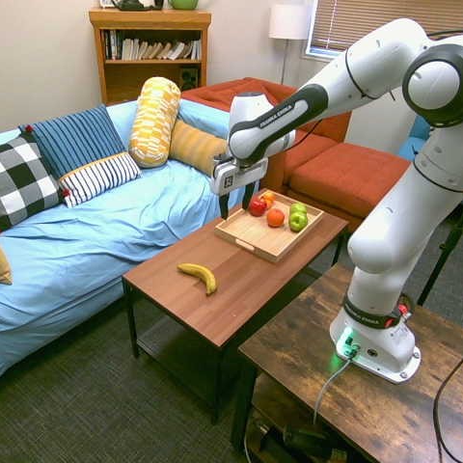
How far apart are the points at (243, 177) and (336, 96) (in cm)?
37.8
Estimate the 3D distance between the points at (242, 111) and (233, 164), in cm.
14.4
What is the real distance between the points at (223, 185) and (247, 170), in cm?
9.8
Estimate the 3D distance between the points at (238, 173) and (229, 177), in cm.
3.8
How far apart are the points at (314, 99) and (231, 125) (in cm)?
27.3
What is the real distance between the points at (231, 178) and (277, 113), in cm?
27.6
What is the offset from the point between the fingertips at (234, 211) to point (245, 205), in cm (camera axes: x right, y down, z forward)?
3.4, -1.8, 1.5
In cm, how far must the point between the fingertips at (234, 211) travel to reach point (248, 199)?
5.5
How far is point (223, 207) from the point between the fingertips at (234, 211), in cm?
6.3
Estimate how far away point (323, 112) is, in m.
0.756
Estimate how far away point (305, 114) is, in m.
0.758
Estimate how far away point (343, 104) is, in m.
0.744
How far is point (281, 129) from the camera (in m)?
0.799
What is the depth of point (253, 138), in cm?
84.3
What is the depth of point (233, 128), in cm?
87.8
